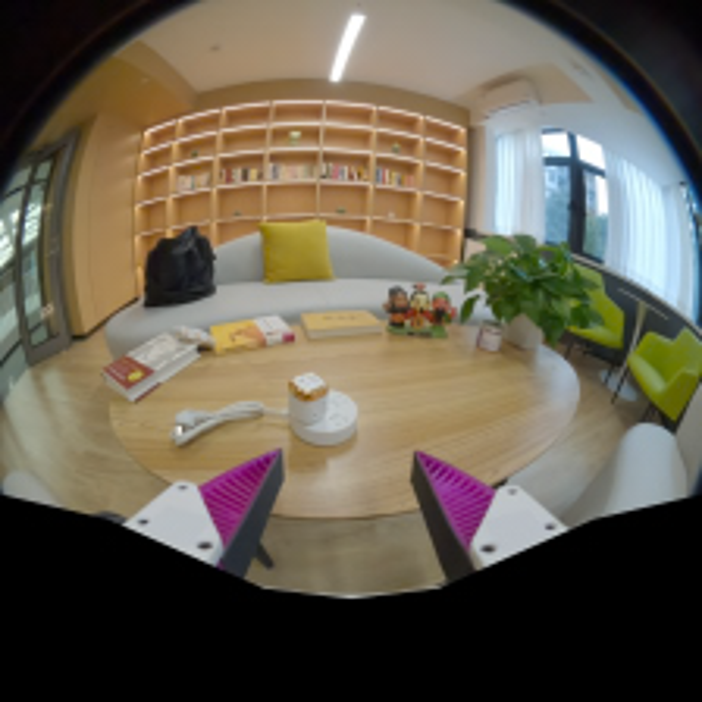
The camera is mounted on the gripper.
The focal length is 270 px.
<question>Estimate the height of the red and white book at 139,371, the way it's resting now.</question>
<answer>4.2 centimeters.</answer>
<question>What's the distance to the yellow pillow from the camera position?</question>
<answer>144.7 centimeters.</answer>
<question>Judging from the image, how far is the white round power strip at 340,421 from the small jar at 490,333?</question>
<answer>50.3 centimeters.</answer>
